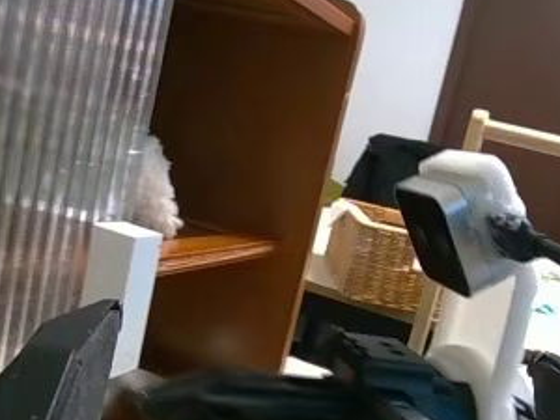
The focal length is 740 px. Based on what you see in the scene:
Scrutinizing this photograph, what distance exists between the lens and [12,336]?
0.241m

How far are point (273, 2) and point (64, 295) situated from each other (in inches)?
7.69

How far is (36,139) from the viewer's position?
233mm

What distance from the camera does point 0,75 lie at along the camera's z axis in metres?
0.215

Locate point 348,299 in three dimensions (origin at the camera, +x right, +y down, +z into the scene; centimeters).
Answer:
(11.0, 14.6, 118.8)

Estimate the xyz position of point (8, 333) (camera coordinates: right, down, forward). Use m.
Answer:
(-0.090, 0.041, 0.240)

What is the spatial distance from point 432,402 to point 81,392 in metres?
0.181

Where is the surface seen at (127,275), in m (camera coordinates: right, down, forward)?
(-0.054, 0.024, 0.263)

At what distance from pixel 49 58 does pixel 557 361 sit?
0.592 feet

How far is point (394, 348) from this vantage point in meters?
0.262

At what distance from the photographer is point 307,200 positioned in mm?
466

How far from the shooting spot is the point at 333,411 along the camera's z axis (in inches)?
9.61

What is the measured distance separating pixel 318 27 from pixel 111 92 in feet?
0.669

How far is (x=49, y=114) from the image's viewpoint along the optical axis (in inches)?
9.31

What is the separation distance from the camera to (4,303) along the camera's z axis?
0.236 m

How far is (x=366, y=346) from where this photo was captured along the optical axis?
260mm
